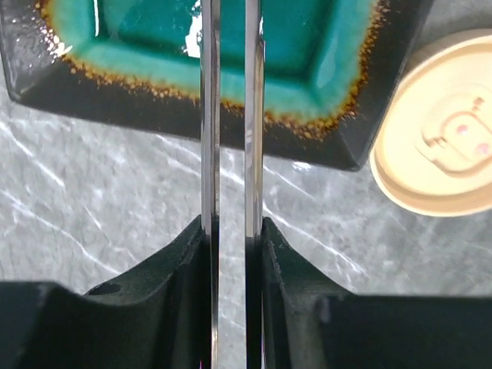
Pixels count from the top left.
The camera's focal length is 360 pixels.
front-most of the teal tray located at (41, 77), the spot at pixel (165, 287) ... spot at pixel (165, 287)
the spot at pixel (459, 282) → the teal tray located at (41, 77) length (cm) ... 34.2
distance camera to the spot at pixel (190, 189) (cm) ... 26.4
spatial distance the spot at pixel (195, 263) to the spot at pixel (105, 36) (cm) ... 14.9
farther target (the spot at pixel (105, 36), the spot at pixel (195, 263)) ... spot at pixel (105, 36)
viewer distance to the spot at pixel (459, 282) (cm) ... 30.3
